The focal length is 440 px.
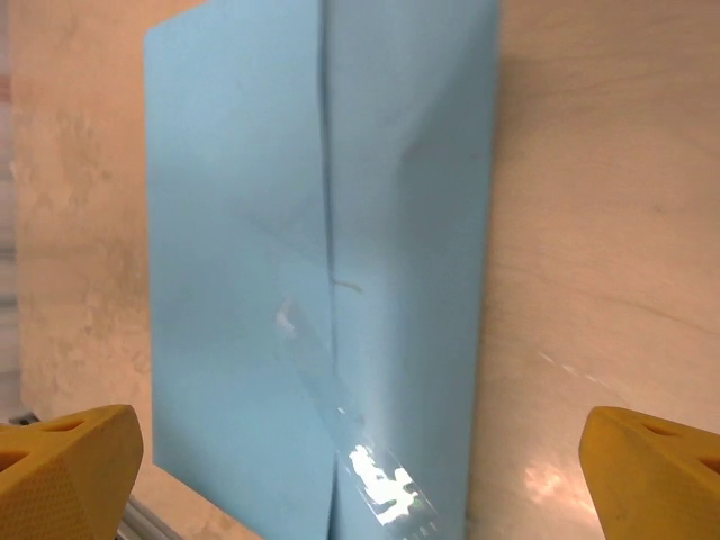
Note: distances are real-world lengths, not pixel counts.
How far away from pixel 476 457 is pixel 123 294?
343 mm

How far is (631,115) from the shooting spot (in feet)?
0.514

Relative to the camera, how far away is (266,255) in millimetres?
164

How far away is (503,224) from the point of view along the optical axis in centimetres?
18.7

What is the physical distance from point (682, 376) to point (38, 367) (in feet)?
2.191

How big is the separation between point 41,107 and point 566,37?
56.6 cm

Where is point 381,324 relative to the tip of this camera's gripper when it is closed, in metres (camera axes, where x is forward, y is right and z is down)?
(0.047, 0.007, -0.016)

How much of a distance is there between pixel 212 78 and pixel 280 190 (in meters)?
0.059

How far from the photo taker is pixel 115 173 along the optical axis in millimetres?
401

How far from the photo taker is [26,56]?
1.722ft

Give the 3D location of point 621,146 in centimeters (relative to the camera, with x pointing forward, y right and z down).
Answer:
(15.9, 9.6, -4.4)

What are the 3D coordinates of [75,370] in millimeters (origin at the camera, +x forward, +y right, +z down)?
(485, -311, 114)

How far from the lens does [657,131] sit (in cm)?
15.3

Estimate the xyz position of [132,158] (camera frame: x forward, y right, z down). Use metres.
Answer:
(0.380, -0.194, -0.094)

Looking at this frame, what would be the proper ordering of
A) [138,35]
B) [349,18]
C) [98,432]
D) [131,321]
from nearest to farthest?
1. [98,432]
2. [349,18]
3. [138,35]
4. [131,321]

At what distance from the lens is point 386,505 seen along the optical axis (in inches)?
5.74

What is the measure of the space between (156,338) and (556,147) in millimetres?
203

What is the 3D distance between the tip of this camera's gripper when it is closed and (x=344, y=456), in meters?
0.064

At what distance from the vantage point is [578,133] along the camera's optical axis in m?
0.168

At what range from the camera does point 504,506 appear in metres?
0.194

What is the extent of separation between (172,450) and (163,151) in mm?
145

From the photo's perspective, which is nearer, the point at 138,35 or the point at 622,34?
the point at 622,34

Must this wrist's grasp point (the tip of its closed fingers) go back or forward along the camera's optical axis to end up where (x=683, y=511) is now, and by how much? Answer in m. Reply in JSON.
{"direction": "back", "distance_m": 0.027}

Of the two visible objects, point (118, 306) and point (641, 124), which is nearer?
point (641, 124)

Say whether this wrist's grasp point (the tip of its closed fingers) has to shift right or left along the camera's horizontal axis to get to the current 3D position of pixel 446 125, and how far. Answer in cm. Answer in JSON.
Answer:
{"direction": "right", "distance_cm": 2.9}

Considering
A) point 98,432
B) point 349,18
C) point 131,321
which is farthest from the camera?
point 131,321

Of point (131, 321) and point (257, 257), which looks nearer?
point (257, 257)
